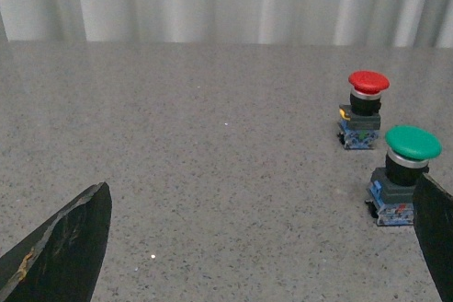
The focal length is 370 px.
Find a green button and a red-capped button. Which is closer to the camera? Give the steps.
Green button: pixel (411, 141), depth ≈ 26.3 cm
Red-capped button: pixel (368, 81), depth ≈ 35.3 cm
Compare the depths: 26.3 < 35.3
Answer: green button
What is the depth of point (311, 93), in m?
0.501
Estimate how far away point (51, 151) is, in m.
0.376
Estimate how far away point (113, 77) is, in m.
0.543
